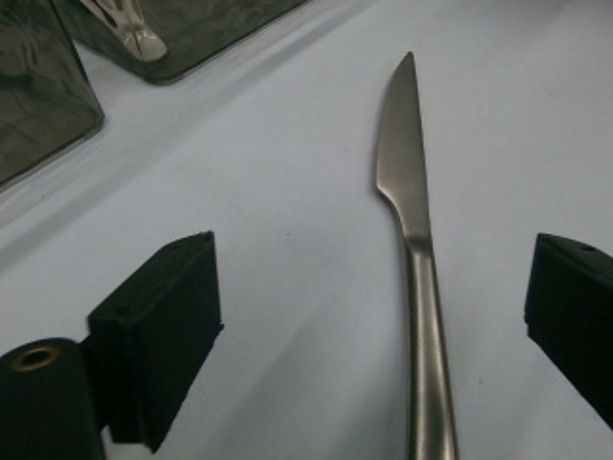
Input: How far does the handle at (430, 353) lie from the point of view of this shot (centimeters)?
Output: 12.4cm
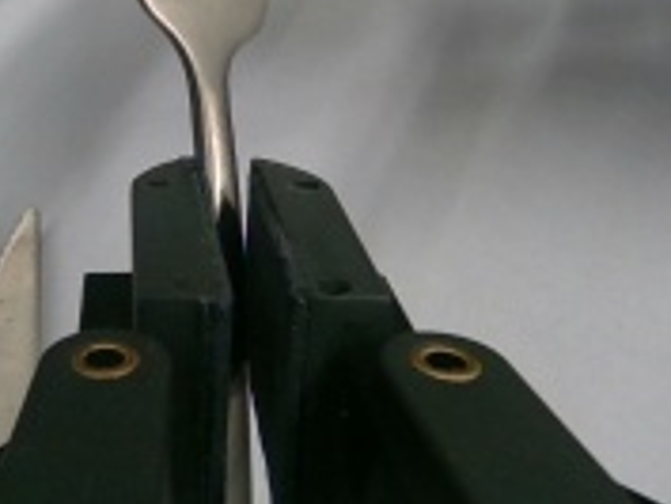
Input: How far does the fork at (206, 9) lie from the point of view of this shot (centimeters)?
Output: 10.7cm
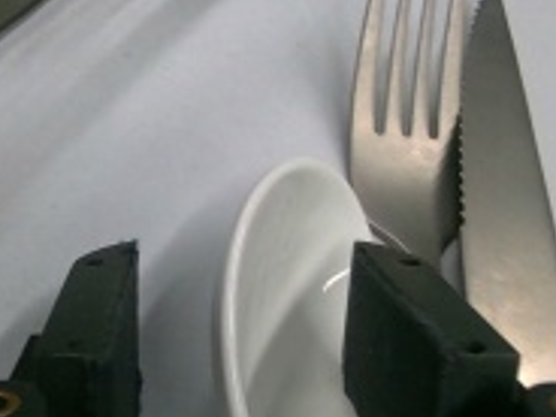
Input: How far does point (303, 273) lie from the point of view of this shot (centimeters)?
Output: 9.9cm
